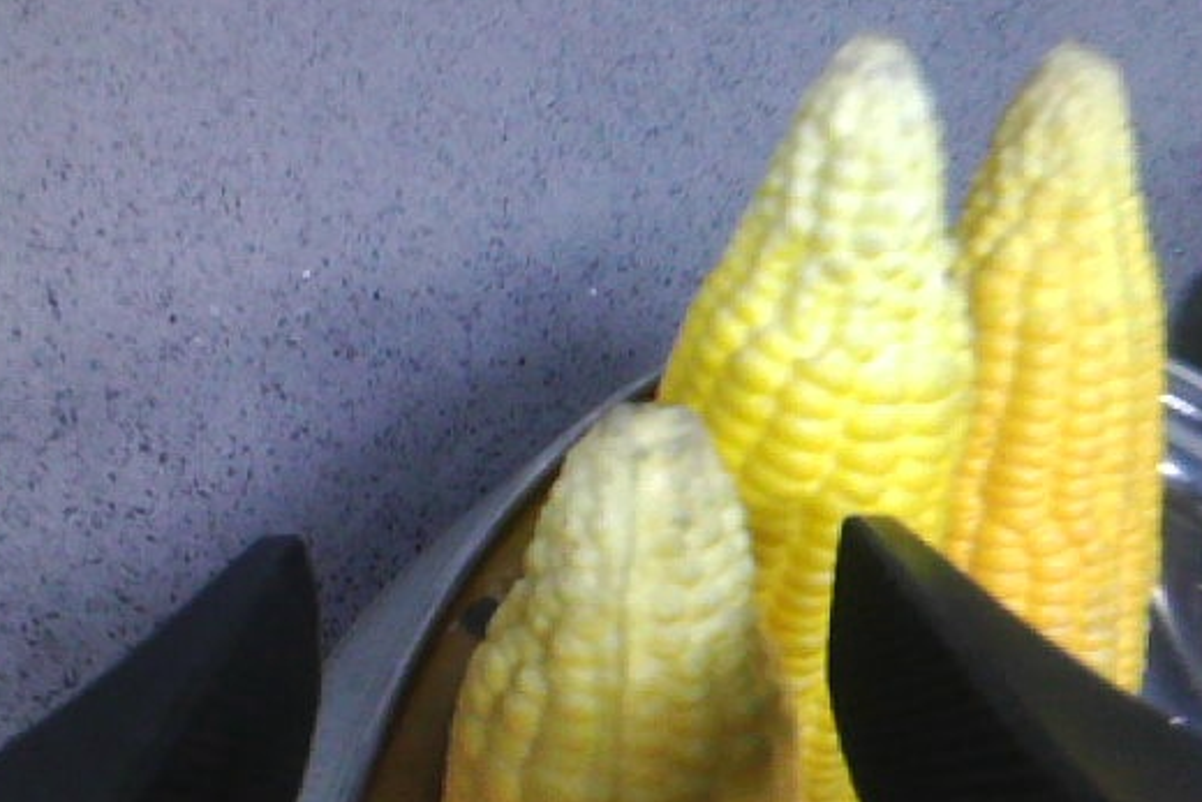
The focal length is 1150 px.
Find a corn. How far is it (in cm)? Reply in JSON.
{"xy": [622, 773], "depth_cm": 12.1}
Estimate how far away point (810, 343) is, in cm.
13.9
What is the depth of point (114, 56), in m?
0.345
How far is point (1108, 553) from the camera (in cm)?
18.4
